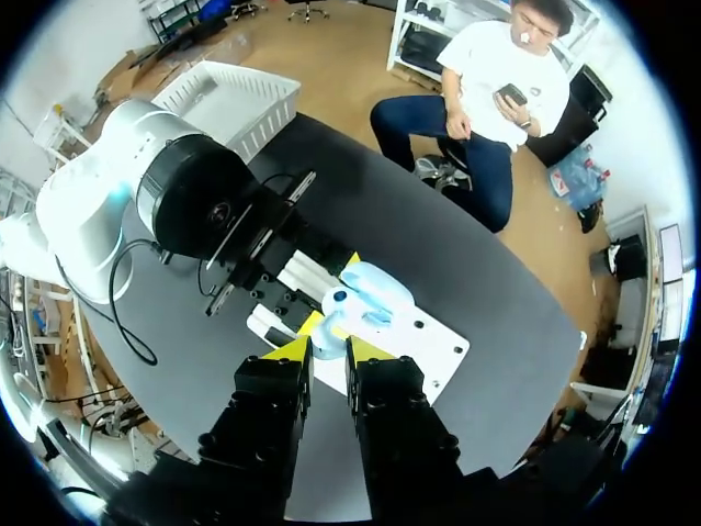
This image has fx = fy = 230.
Question: Work out how far the surface at (278,331) is from the camera's viewpoint. (in m) A rough figure will do. Leave out the unit.
Answer: 0.28

Question: I'm trying to tell which is farther from the camera, the surface at (229,74) or the surface at (329,434).
Answer: surface at (229,74)

Question: So how far away from us is the surface at (455,206) in this picture (m)? A rough figure will do. Leave out the unit.
Answer: 0.36

